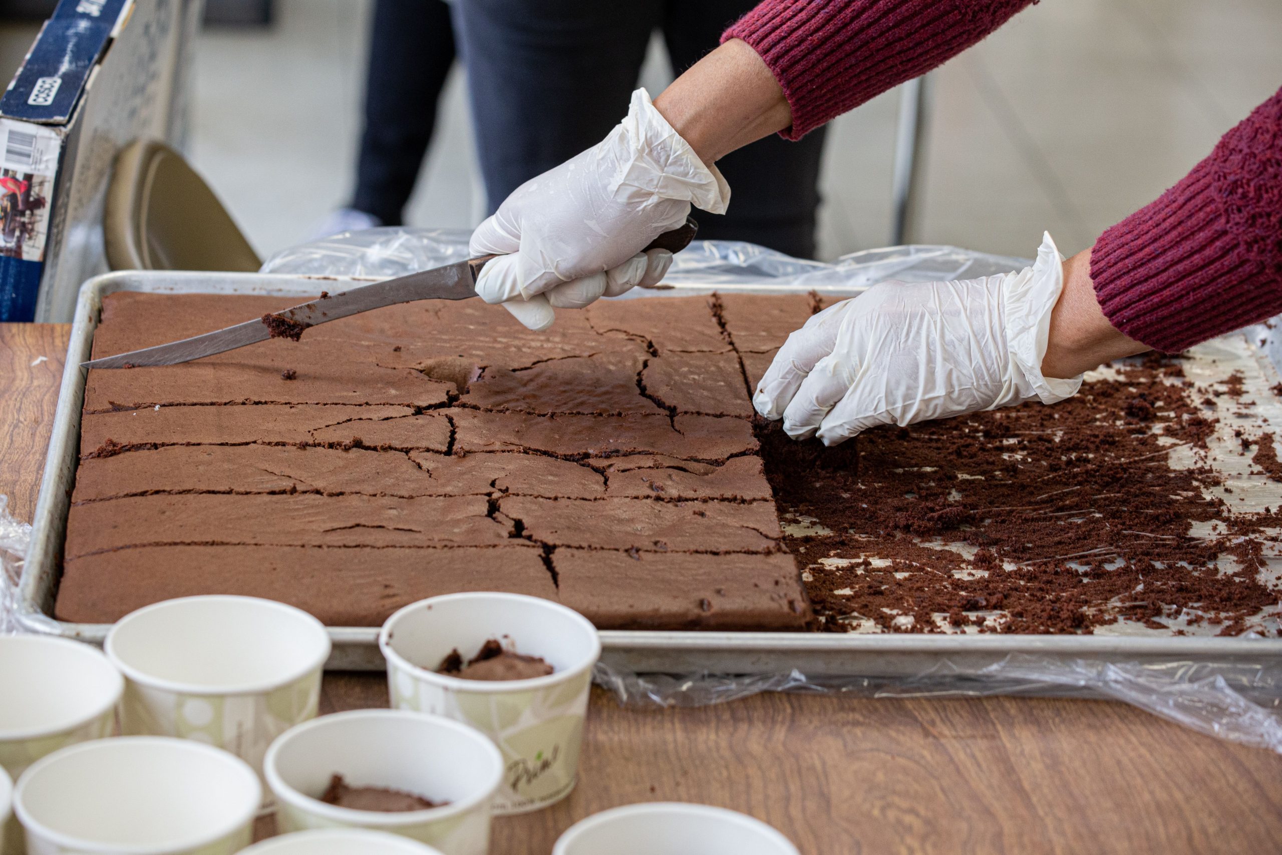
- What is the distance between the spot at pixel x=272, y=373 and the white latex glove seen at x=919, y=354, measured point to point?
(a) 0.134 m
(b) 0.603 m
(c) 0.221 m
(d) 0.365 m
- (d)
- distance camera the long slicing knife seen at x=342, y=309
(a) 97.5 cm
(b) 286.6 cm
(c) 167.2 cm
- (a)
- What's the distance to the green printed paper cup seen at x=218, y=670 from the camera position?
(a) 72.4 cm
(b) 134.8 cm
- (a)
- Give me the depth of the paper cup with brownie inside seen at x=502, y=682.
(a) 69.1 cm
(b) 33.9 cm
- (a)
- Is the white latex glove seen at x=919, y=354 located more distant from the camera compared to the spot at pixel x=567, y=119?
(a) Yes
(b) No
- (b)
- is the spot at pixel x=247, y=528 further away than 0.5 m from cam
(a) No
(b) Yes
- (b)
